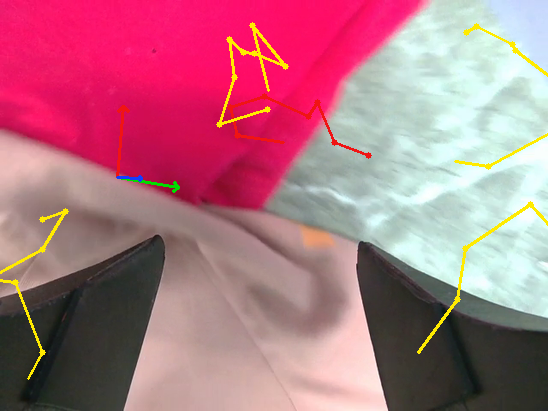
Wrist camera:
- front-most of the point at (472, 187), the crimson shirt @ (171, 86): crimson shirt @ (171, 86)
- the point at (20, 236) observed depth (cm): 15.0
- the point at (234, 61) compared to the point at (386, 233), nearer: point at (234, 61)
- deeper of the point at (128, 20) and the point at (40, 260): point at (40, 260)
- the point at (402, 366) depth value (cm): 9.6
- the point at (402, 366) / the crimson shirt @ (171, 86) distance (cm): 13.4
